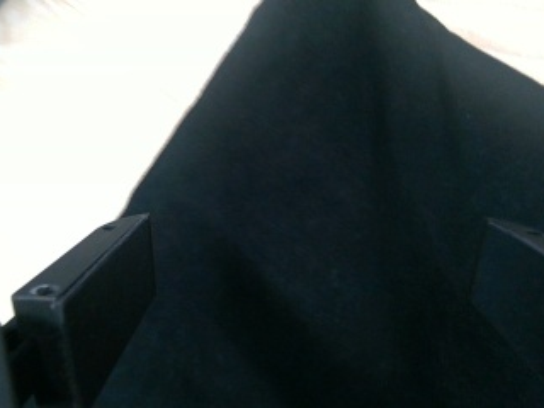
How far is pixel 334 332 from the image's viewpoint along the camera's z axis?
0.090 m

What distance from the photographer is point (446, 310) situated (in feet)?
0.304

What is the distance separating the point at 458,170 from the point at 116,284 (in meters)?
0.088

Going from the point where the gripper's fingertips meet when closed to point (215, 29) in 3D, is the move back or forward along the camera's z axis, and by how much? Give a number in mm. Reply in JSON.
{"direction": "forward", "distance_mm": 61}

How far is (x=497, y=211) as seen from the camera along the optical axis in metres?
0.096

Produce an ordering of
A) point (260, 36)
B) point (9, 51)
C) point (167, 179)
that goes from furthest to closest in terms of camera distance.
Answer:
point (9, 51), point (260, 36), point (167, 179)

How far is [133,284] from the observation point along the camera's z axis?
8.0cm

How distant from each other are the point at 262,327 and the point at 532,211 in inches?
2.95

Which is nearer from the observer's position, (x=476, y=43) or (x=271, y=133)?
(x=271, y=133)

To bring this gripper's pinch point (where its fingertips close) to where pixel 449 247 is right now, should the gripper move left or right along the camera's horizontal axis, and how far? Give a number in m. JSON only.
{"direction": "right", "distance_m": 0.037}

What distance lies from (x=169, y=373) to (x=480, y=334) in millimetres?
79

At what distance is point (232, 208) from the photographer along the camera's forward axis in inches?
4.02

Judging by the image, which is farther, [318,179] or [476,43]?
[476,43]

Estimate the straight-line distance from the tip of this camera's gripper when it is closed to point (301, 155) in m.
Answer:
0.022

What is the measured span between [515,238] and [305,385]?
58mm

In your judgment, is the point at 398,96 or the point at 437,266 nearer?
the point at 437,266

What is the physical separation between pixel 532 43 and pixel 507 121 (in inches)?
2.01

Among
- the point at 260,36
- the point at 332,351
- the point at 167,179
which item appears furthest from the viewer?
the point at 260,36

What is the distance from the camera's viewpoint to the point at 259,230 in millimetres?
99

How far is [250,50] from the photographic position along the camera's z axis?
0.427 feet

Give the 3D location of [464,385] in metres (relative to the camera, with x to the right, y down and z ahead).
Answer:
(0.047, 0.044, 0.088)

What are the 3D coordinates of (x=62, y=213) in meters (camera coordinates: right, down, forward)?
(-0.090, 0.004, 0.159)

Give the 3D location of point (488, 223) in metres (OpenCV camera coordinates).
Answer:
(0.049, 0.004, 0.082)

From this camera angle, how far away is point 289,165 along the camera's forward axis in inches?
4.57

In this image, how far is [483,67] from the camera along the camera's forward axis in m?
0.125

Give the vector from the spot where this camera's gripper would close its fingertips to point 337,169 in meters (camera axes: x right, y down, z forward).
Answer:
(0.010, -0.017, 0.000)
